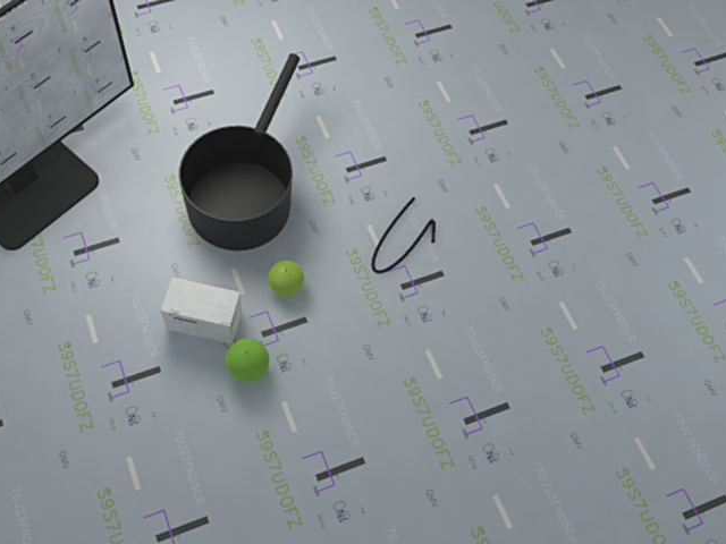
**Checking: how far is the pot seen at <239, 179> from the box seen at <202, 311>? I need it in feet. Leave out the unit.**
1.1

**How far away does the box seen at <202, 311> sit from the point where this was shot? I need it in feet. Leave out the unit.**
4.5

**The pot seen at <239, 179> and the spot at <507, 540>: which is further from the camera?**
pot seen at <239, 179>

